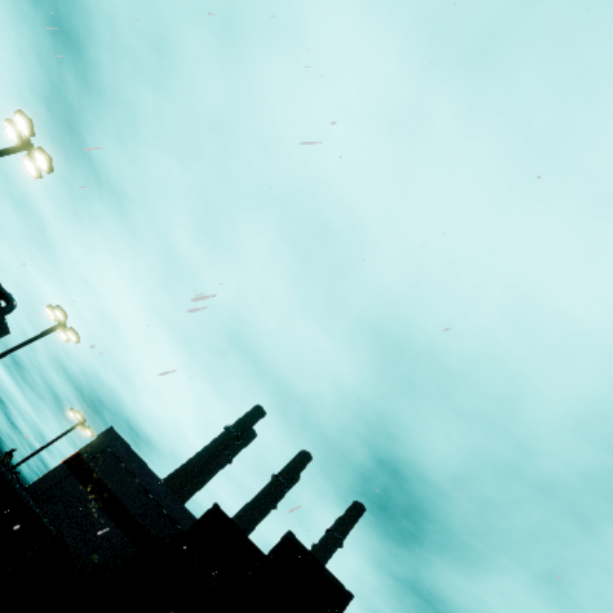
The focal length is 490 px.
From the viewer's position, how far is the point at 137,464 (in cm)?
3351

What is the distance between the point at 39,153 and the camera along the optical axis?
17622 millimetres

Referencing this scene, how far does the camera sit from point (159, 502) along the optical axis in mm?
32361

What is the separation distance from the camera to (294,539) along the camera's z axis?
14.4 metres

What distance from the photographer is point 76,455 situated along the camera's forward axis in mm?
33134
